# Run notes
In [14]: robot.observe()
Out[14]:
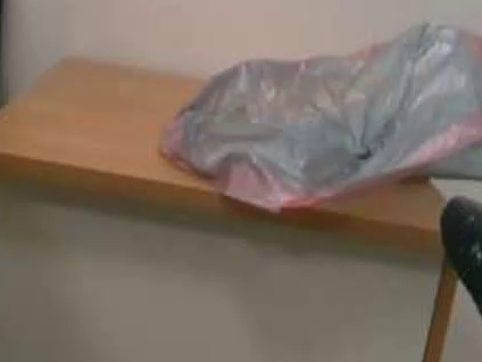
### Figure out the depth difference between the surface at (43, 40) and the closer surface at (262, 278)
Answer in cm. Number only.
25.9

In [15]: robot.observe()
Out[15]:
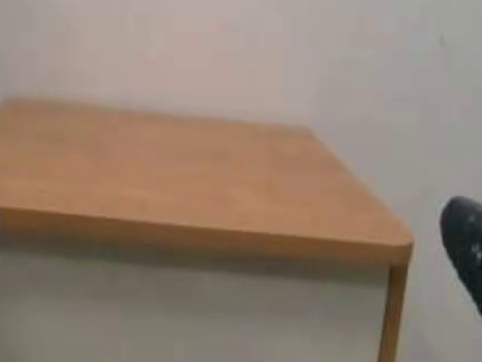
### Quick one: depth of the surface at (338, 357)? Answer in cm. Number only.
46.4

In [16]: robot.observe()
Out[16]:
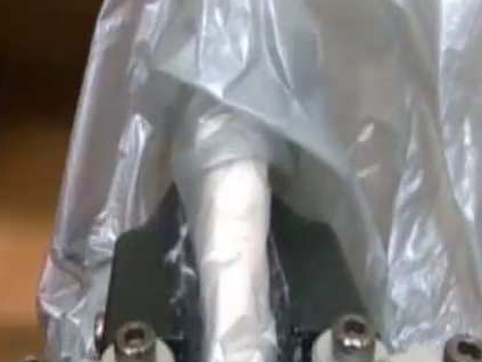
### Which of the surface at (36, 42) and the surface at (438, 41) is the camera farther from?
surface at (36, 42)

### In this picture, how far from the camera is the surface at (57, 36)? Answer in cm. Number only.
59.1

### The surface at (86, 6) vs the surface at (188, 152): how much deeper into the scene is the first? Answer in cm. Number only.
45.0

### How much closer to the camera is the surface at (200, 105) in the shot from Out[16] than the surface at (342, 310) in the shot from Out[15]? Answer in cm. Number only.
32.7

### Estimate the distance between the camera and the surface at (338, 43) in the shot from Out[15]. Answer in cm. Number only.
74.8

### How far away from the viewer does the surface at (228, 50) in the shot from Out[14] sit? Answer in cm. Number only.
73.5

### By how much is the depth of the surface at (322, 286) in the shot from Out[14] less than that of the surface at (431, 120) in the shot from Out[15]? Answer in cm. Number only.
33.3

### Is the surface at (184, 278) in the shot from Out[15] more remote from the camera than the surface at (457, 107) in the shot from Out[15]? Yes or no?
No.

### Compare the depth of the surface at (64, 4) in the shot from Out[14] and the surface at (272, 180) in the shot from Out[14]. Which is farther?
surface at (64, 4) in the shot from Out[14]

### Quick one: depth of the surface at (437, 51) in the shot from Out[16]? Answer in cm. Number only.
14.4

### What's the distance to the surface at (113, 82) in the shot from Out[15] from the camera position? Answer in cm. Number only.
71.0

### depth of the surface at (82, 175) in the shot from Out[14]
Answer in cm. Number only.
40.9

